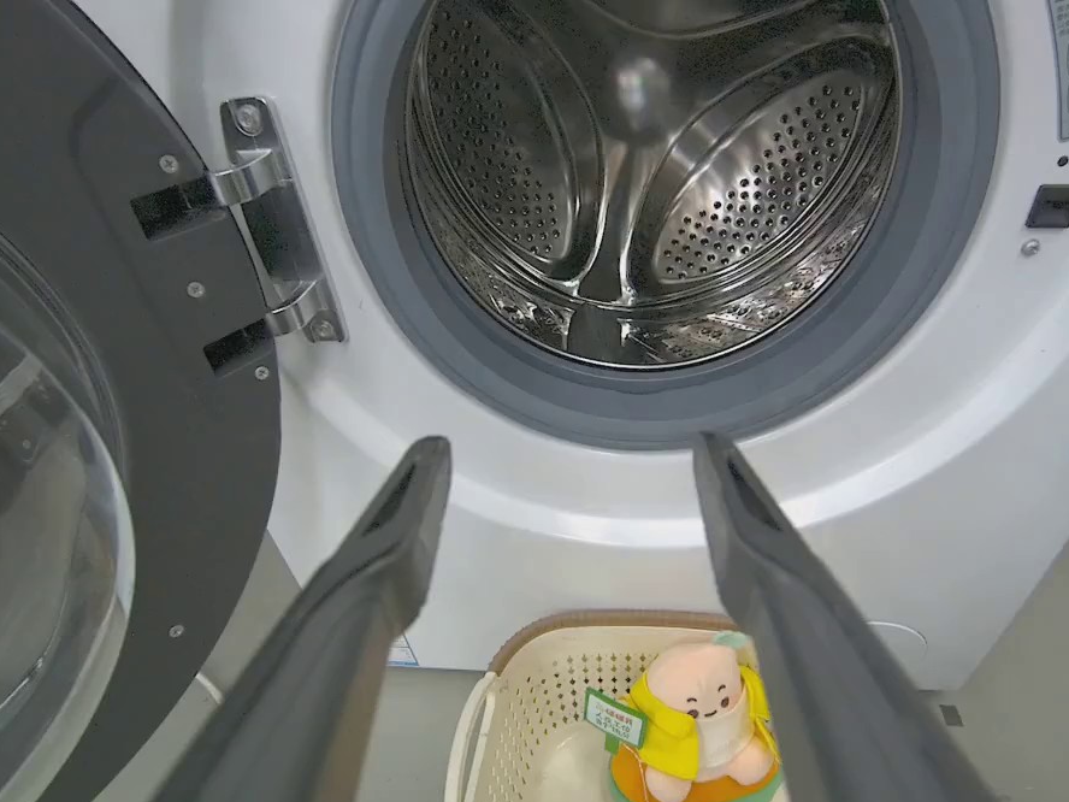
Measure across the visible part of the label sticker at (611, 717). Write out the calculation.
Real size ≈ 4.9 cm
Endpoints: (586, 704), (644, 735)
Apparent size = sqrt((644 - 586)^2 + (735 - 704)^2) = 66 px
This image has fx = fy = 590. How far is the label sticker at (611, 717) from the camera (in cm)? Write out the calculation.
Depth = focal length * real size / apparent size = 590 * 4.9 / 66 = 43.8 cm
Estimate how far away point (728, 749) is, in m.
0.45
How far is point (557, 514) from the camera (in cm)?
45.9
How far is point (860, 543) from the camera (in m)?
0.43
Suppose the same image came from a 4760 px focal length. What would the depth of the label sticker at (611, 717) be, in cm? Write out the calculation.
Depth = focal length * real size / apparent size = 4760 * 4.9 / 66 = 353.4 cm
